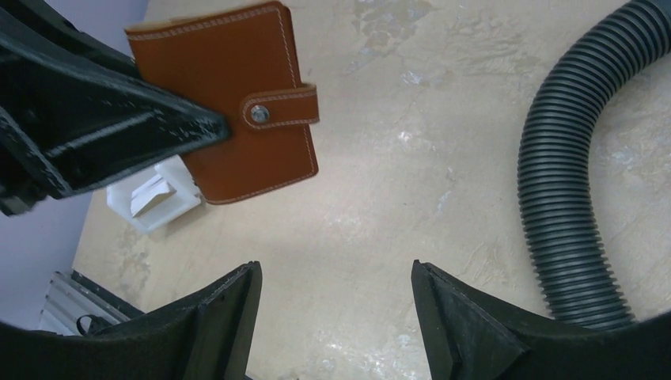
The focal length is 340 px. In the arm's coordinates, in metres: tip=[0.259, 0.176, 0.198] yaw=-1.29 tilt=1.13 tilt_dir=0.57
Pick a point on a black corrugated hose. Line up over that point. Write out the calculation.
Black corrugated hose: pixel (625, 43)
Where the gripper would land: (449, 265)
Error right in the picture ≈ 0.140 m
Error up in the picture ≈ 0.144 m
Picture right, in the arm's axes = (cos(yaw), sin(yaw)) = (cos(-1.29), sin(-1.29)) = (0.277, -0.961)
Picture up, in the arm's axes = (-sin(yaw), cos(yaw)) = (0.961, 0.277)
Move = error right × picture right + error up × picture up = 0.140 × (0.277, -0.961) + 0.144 × (0.961, 0.277) = (0.177, -0.095) m
New position = tip + move = (0.259, 0.176) + (0.177, -0.095) = (0.436, 0.081) m
Length of the move = √(0.177² + (-0.095)²) = 0.201 m
Lined up before the move (within 0.02 m)? 0.201 ≥ 0.02, so no
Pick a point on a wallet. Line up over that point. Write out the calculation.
Wallet: pixel (220, 58)
Where the gripper would land: (449, 265)
Error right in the picture ≈ -0.046 m
Error up in the picture ≈ 0.093 m
Picture right, in the arm's axes = (cos(yaw), sin(yaw)) = (cos(-1.29), sin(-1.29)) = (0.277, -0.961)
Picture up, in the arm's axes = (-sin(yaw), cos(yaw)) = (0.961, 0.277)
Move = error right × picture right + error up × picture up = -0.046 × (0.277, -0.961) + 0.093 × (0.961, 0.277) = (0.077, 0.070) m
New position = tip + move = (0.259, 0.176) + (0.077, 0.070) = (0.336, 0.246) m
Length of the move = √(0.077² + 0.070²) = 0.104 m
Lined up before the move (within 0.02 m)? 0.104 ≥ 0.02, so no
